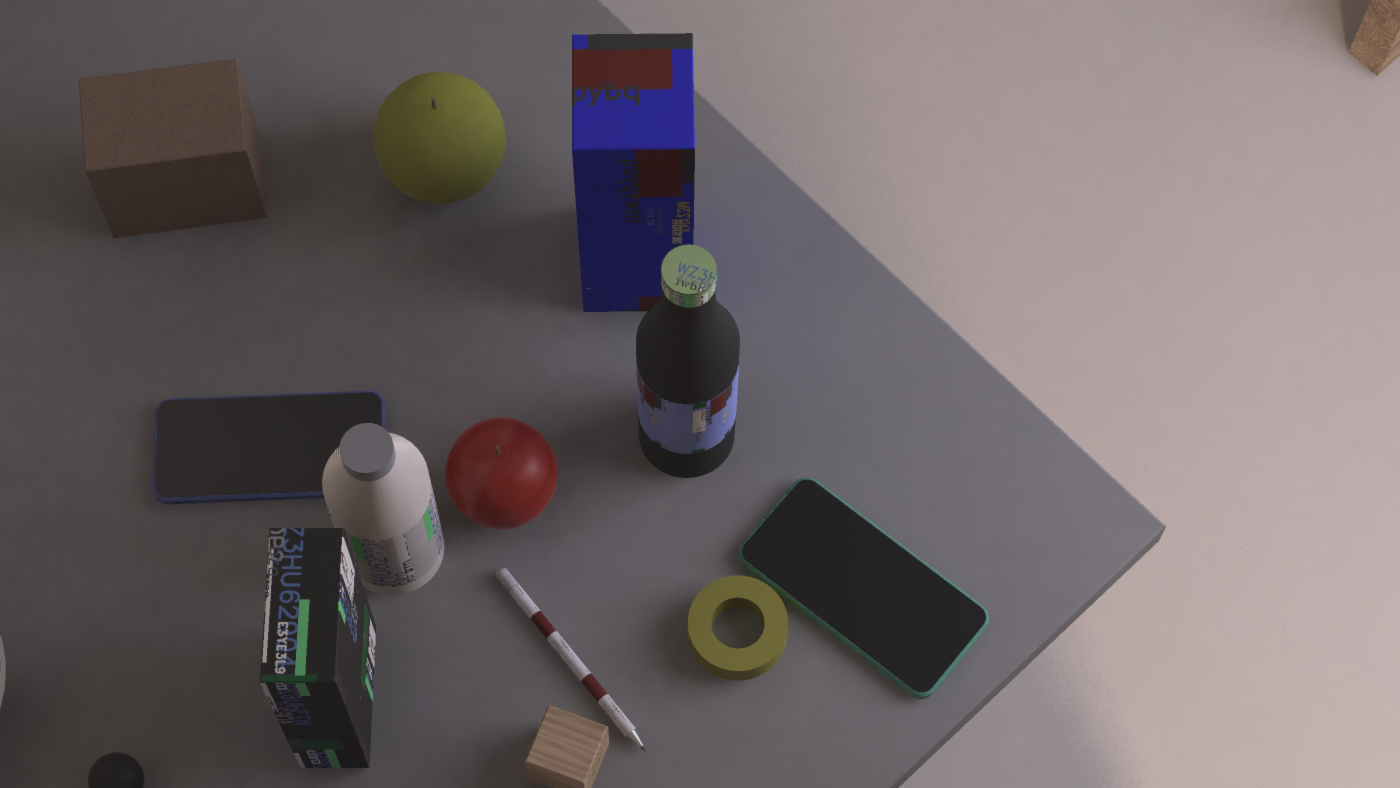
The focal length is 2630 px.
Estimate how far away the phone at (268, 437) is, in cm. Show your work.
Physical size: about 6.8 cm
Edges: (266, 395), (271, 499)
Size in pixels = sqrt((271 - 266)^2 + (499 - 395)^2) = 104 px
Depth = focal length * physical size / size in pixels = 2630 * 6.8 / 104 = 172.0 cm
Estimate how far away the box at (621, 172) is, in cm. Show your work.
Physical size: about 6.9 cm
Edges: (573, 172), (694, 172)
Size in pixels = 694 - 573 = 121 px
Depth = focal length * physical size / size in pixels = 2630 * 6.9 / 121 = 150.0 cm
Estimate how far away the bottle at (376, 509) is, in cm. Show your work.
Physical size: about 5.9 cm
Edges: (332, 521), (433, 496)
Size in pixels = sqrt((433 - 332)^2 + (521 - 496)^2) = 104 px
Depth = focal length * physical size / size in pixels = 2630 * 5.9 / 104 = 149.2 cm
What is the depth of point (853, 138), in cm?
261.7
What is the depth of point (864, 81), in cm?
264.3
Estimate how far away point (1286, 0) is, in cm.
268.6
